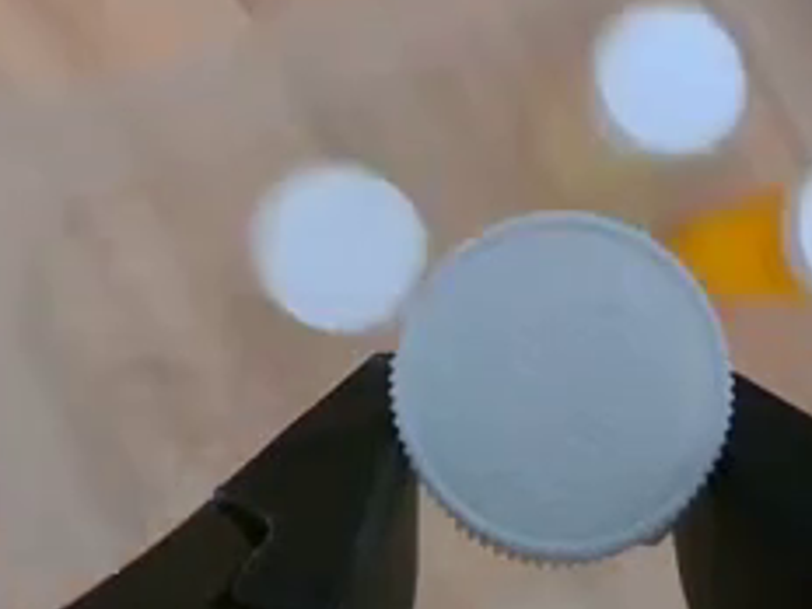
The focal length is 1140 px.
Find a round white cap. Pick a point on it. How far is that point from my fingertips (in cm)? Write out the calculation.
Where the fingertips would meet: pixel (562, 396), depth ≈ 10.9 cm
Round white cap: pixel (341, 243), depth ≈ 18.3 cm
Ahead = object depth − fingertip depth = 18.3 − 10.9 = 7.4 cm
Right of the fingertips ≈ -2.8 cm
Down from the fingertips ≈ -1.2 cm
Total distance = √(ahead² + right² + down²) = √(7.4² + (-2.8)² + (-1.2)²) = 8.0 cm
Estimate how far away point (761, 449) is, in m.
0.08
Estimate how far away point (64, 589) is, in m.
0.23
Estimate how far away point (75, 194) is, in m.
0.24
